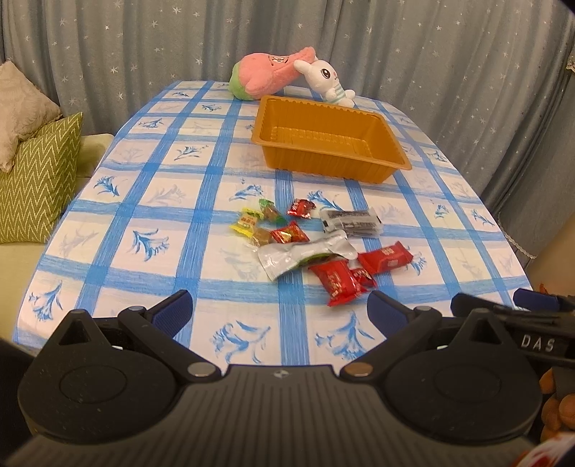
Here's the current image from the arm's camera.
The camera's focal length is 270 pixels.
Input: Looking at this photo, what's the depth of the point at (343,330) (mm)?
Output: 265
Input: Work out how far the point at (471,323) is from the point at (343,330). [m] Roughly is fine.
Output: 0.21
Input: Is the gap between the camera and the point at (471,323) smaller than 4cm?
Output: no
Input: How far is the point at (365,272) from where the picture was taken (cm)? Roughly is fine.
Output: 30
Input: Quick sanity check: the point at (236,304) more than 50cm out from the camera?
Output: no
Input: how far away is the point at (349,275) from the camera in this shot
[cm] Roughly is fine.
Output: 28
